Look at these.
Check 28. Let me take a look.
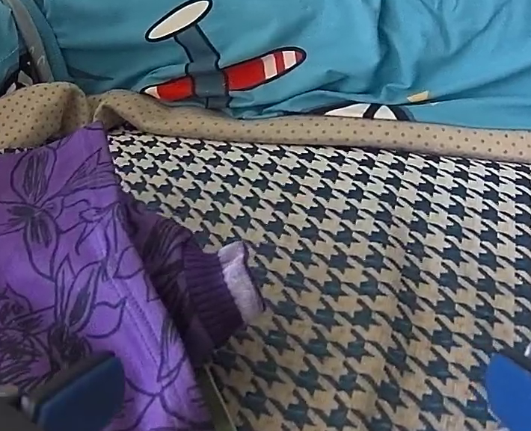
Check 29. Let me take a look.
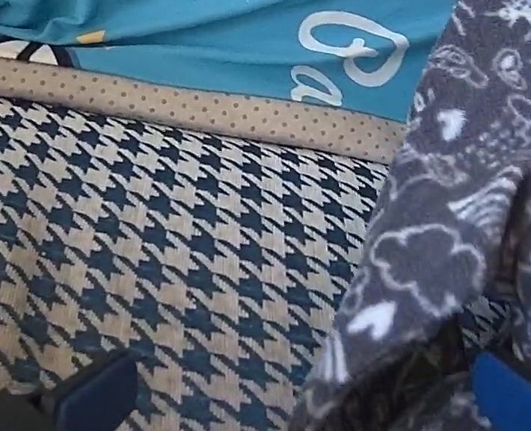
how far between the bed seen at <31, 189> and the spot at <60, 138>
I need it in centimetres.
Approximately 4.6 centimetres.
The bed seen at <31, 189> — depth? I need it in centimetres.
Approximately 27.5 centimetres.
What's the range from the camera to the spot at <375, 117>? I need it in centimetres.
Approximately 37.8 centimetres.
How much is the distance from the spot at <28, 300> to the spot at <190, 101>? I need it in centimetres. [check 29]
Approximately 17.0 centimetres.
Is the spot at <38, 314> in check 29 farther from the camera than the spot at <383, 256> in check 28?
No.
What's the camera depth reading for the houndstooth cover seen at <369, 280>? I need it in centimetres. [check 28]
Approximately 34.0 centimetres.
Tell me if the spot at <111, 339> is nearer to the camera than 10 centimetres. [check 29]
No.
